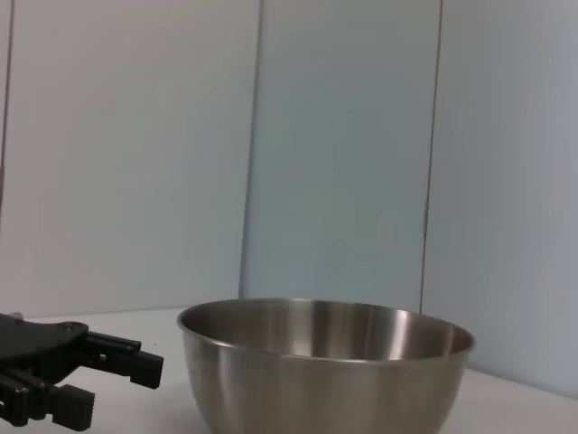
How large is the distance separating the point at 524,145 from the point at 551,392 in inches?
10.97

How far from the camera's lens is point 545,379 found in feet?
2.018

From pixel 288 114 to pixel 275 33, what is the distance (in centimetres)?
15.2

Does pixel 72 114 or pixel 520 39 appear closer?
pixel 520 39

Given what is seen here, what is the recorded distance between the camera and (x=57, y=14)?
30.78 inches

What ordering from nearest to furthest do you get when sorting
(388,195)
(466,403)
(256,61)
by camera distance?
(466,403), (388,195), (256,61)

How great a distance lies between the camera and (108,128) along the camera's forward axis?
84.3 centimetres

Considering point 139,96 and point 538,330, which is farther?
point 139,96

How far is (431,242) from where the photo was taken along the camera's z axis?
0.738 metres

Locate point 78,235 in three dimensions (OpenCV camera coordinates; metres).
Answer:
(-0.328, 0.026, 0.833)

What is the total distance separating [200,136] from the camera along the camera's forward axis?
0.941m

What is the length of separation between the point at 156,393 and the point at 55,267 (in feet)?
1.307

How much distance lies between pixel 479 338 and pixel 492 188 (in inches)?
7.34

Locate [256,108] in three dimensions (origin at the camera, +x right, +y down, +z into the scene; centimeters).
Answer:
(-7.1, -20.6, 102.2)

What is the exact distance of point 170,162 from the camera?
2.990 ft

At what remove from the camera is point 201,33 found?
0.921 m

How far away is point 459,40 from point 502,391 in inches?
16.78

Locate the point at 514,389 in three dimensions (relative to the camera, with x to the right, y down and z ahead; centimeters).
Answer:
(24.5, 19.1, 61.7)

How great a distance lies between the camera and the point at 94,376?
0.543 meters

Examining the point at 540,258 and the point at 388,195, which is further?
the point at 388,195

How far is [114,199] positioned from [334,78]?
39.5 centimetres

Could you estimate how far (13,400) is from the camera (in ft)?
0.900

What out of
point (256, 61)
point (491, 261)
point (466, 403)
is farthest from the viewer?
point (256, 61)
